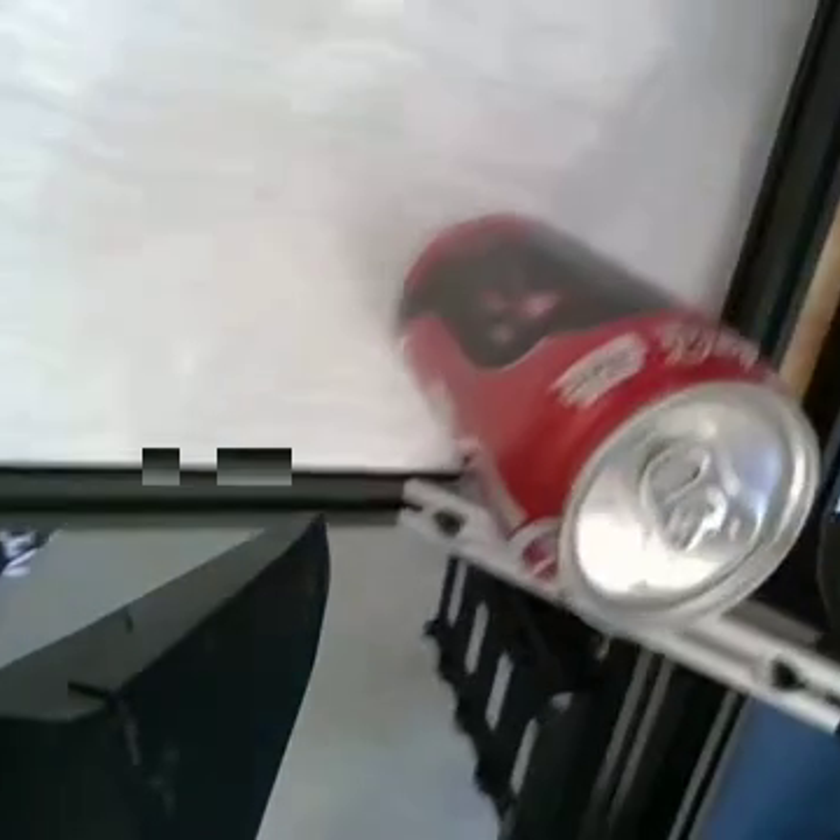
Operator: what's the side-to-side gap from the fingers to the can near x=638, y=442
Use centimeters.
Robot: 1.0 centimeters right
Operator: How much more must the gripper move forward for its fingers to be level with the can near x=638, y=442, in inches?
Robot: 1.0 inches
